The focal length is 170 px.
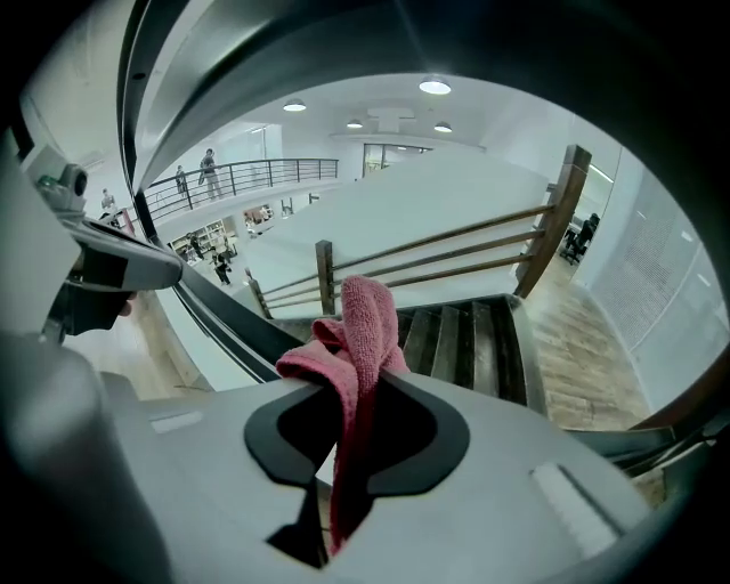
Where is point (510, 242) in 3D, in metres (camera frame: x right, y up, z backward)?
(1.018, 0.308, -0.962)

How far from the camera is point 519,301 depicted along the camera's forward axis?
102.7 cm

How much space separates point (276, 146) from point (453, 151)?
18.117 feet

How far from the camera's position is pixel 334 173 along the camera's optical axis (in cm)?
627.5

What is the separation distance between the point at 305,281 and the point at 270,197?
3612mm

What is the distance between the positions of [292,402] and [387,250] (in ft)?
4.865

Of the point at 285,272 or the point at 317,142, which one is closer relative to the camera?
the point at 285,272

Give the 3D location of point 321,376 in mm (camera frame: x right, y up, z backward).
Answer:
(-20, -42, -73)

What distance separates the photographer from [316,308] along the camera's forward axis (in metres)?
2.405

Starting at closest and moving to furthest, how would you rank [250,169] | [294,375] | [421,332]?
[294,375], [421,332], [250,169]

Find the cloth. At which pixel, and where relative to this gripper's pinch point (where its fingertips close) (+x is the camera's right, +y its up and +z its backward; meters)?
(363,331), offset (0.007, 0.030, 0.020)

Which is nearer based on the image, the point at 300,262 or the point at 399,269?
the point at 399,269

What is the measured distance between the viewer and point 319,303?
7.576 ft

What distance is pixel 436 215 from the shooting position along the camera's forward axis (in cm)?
114.4

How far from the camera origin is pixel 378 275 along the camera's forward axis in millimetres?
1636

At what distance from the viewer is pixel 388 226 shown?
1.365m

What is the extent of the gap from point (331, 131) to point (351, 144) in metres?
0.910

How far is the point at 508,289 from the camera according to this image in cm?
110.9
